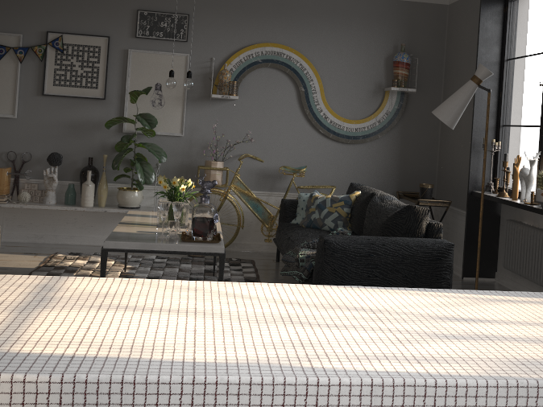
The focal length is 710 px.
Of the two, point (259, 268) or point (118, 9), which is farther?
point (118, 9)

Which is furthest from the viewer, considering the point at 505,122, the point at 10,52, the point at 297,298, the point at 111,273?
the point at 10,52

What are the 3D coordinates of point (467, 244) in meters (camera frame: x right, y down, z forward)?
(1.75, 0.36, 6.35)

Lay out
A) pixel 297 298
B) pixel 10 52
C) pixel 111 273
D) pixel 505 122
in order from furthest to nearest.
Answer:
pixel 10 52, pixel 505 122, pixel 111 273, pixel 297 298

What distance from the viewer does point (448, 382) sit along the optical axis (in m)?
1.43

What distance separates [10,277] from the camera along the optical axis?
2.08 m

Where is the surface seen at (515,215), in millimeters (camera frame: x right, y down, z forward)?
(2092, 103, 6062)

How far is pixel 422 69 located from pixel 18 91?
395cm

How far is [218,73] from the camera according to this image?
6.90m

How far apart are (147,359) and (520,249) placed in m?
4.82

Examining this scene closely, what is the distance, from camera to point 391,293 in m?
2.15

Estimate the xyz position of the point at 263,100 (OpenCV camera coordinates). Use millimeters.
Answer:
(-85, -1015, 7008)

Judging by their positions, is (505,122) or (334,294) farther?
(505,122)

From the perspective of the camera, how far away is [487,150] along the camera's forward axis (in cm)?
614

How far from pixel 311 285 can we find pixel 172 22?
515 centimetres

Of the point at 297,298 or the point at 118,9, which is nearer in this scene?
the point at 297,298

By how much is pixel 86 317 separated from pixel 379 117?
5.69 meters

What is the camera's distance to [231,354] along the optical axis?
1.52 meters

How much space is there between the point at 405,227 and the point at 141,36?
344 cm

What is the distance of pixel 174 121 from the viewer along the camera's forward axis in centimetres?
693

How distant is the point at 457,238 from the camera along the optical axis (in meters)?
6.64

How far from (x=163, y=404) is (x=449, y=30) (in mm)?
6372

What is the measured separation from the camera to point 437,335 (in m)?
1.75
